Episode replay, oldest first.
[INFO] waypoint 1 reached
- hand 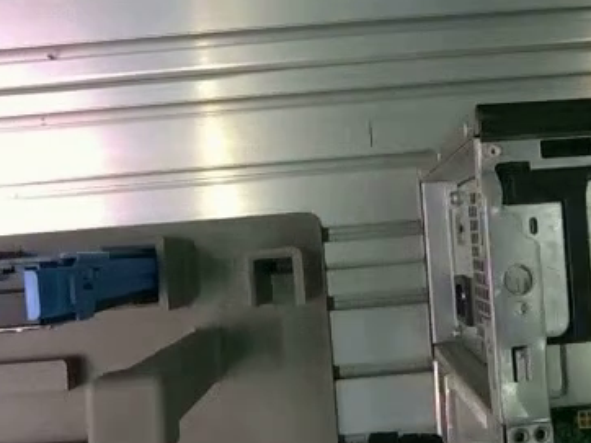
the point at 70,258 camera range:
25 centimeters
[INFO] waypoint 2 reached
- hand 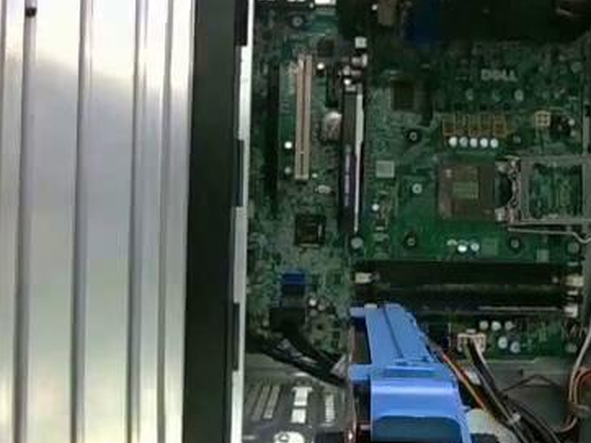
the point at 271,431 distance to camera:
34 centimeters
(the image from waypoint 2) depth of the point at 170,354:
48 centimeters
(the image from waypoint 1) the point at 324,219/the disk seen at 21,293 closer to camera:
the disk seen at 21,293
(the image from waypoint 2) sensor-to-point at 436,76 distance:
46 centimeters
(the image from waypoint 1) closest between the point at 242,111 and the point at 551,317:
the point at 551,317
